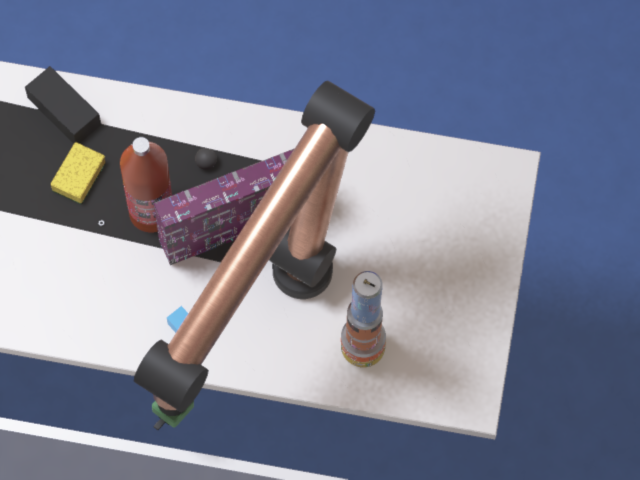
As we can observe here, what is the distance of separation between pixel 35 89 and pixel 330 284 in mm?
704

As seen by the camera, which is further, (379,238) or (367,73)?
(367,73)

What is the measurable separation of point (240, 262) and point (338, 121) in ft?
0.97

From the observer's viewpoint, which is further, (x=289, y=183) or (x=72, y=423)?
(x=72, y=423)

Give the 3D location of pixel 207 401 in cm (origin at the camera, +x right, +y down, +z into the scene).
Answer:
(-26.0, 37.4, 500.1)

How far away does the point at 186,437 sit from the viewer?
16.297 ft

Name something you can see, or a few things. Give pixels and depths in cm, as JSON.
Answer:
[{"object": "sponge", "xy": [78, 173], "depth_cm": 422.4}]

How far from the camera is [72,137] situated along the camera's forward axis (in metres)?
4.26

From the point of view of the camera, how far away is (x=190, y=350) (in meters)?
3.71

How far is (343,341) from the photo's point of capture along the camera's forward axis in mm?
4060

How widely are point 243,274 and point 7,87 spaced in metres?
0.87

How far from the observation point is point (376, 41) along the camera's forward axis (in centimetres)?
536.2

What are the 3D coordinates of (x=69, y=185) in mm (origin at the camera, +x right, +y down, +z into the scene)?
(-489, -106, 4214)

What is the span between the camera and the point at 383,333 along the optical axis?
4066 mm

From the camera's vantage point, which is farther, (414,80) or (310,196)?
(414,80)

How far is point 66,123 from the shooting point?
4.25 metres

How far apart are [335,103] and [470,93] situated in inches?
64.29

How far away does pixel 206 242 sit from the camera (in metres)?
4.16
